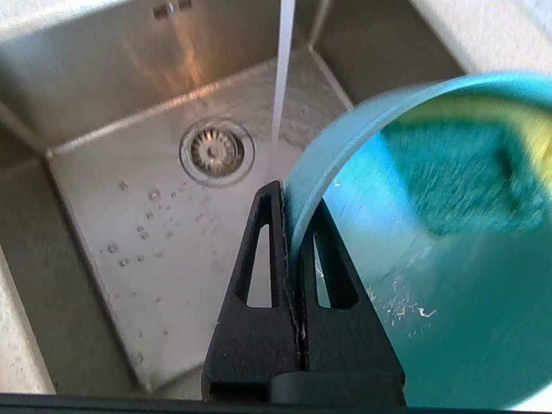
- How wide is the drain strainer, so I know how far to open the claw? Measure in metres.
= 0.120
